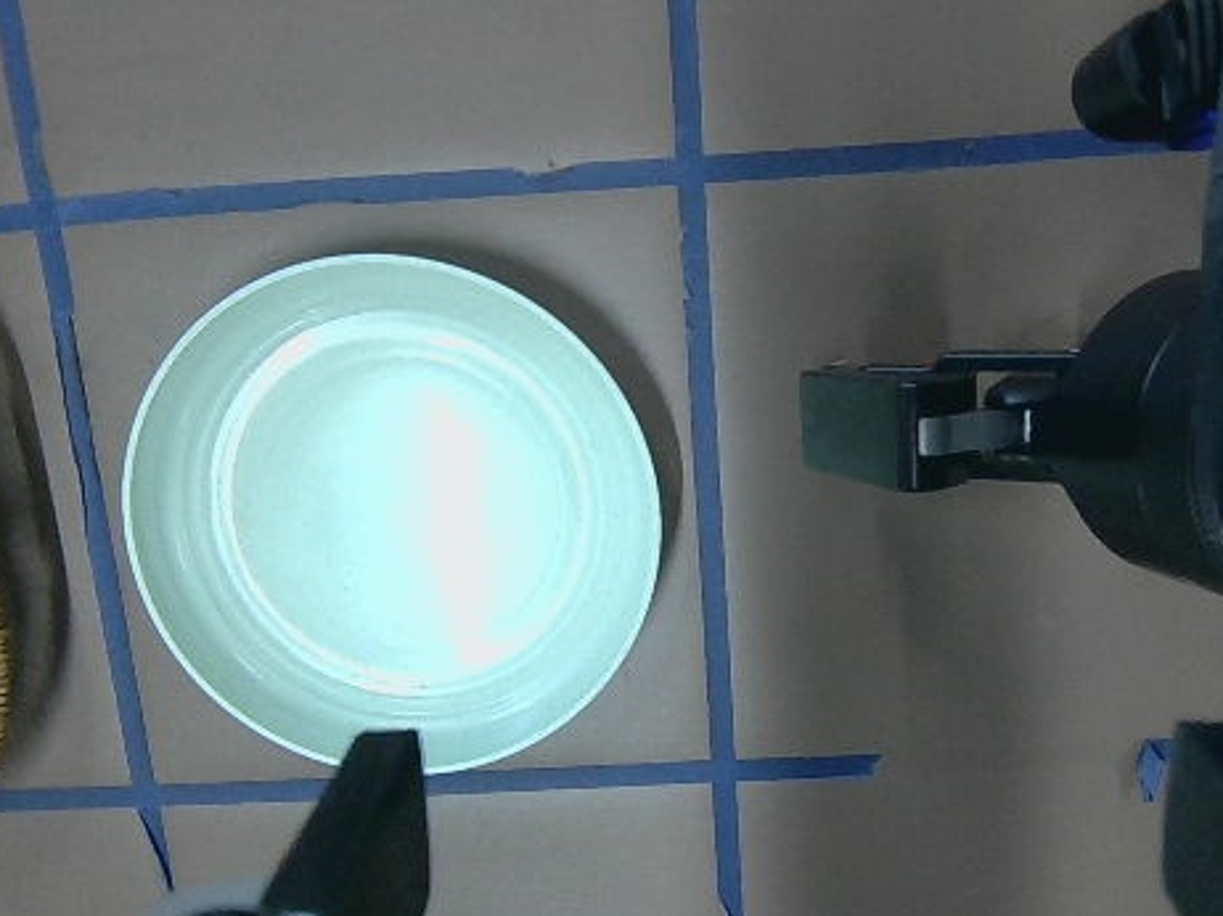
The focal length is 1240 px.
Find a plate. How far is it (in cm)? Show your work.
Location: (393, 491)
Endpoints: (122, 485), (660, 537)
Size in the image = sqrt((660 - 122)**2 + (537 - 485)**2) = 541 px
Actual size ~ 19.7 cm
Distance = focal length * actual size / size in the image = 1240 * 19.7 / 541 = 45.2 cm
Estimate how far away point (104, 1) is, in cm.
43.2
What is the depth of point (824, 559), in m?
0.476
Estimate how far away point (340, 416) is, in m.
0.460
